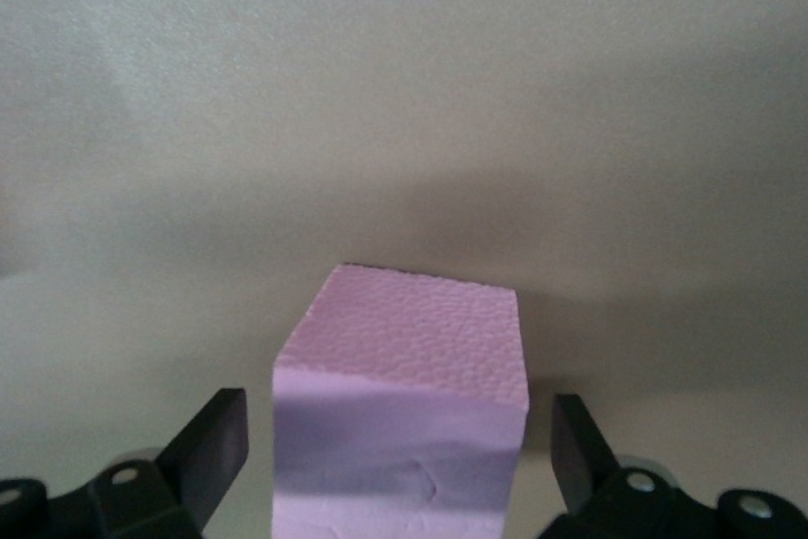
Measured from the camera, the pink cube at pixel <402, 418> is 4.6 inches away.
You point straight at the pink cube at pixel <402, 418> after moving 0.1 inches to the right and 0.9 inches up.
